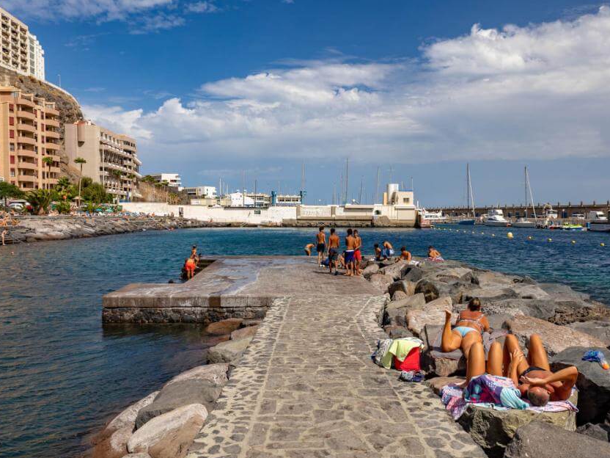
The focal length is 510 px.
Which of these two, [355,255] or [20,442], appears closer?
[20,442]

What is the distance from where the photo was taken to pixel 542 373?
250 inches

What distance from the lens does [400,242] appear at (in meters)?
70.0

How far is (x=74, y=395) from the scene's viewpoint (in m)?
10.4

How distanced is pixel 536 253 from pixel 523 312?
1711 inches

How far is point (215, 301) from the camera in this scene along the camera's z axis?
51.3ft

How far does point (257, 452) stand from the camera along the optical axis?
5.45 meters

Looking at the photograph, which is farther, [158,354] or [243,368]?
[158,354]

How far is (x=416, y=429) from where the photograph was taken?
6041 mm

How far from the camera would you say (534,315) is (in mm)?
13362

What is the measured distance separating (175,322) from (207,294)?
128cm

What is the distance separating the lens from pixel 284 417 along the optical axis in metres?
6.42

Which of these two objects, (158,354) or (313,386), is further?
(158,354)

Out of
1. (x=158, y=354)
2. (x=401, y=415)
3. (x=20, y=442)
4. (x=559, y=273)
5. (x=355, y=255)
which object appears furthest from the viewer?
(x=559, y=273)

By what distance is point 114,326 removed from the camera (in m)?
15.8

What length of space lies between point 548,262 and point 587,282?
13565mm

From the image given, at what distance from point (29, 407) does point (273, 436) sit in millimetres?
6306

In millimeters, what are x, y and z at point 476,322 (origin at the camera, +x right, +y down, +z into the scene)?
(2790, 1526, 8151)

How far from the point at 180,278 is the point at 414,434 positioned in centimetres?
2350

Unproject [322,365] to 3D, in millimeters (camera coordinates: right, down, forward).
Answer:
(313, 2353, 8663)

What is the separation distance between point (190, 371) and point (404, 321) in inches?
190

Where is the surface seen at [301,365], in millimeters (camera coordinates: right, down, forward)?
(-54, 2361, 8700)

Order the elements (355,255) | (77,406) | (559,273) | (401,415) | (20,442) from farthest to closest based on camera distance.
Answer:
1. (559,273)
2. (355,255)
3. (77,406)
4. (20,442)
5. (401,415)
